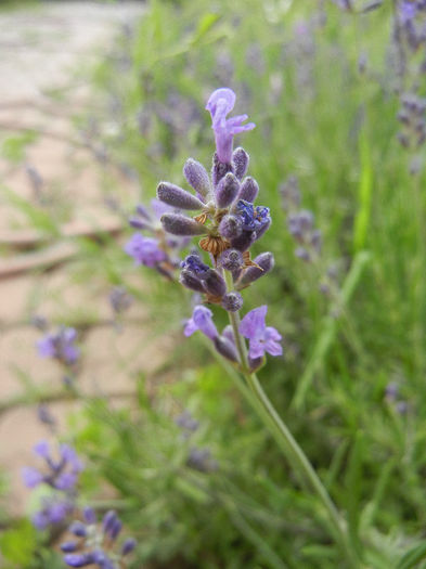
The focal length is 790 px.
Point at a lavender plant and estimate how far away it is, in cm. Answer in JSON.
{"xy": [234, 273], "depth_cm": 11.0}
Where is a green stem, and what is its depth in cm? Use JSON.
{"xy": [289, 442], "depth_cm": 11.9}
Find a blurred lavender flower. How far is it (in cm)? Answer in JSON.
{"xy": [55, 482], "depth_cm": 17.8}
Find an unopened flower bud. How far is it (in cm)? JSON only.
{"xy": [178, 196], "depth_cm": 10.5}
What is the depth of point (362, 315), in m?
0.237
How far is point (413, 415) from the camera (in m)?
0.198
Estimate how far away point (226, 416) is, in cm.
22.7
